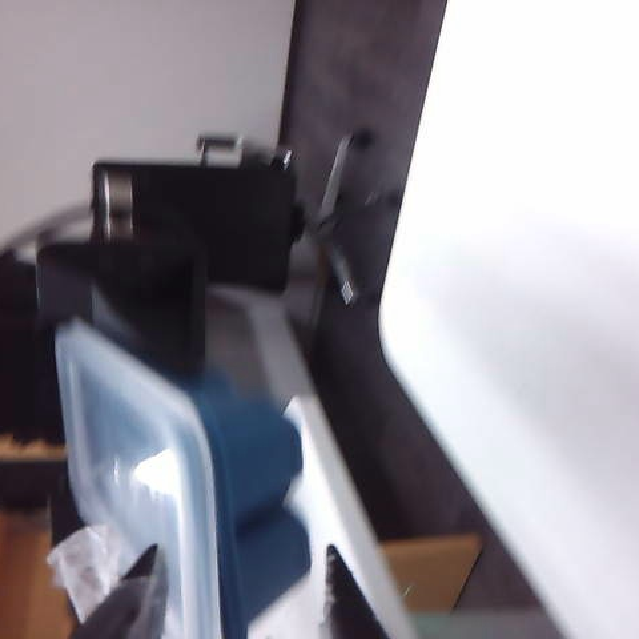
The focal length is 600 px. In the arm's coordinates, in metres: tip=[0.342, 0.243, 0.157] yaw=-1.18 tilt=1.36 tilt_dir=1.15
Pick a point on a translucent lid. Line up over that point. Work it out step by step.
Translucent lid: at (159, 489)
Going straight down, the gripper lands: right of the picture
Offset right in the picture ~ -0.057 m
Offset up in the picture ~ 0.007 m
Picture right, in the arm's axes = (cos(yaw), sin(yaw)) = (cos(-1.18), sin(-1.18)) = (0.381, -0.925)
Picture up, in the arm's axes = (-sin(yaw), cos(yaw)) = (0.925, 0.381)
Move = offset right * picture right + offset up * picture up = -0.057 * (0.381, -0.925) + 0.007 * (0.925, 0.381) = (-0.015, 0.055) m
Goal = tip + move = (0.342, 0.243) + (-0.015, 0.055) = (0.327, 0.298) m
Distance to move = sqrt((-0.015)**2 + 0.055**2) = 0.057 m
Already lined up (within 0.02 m)? 0.057 >= 0.02, so no
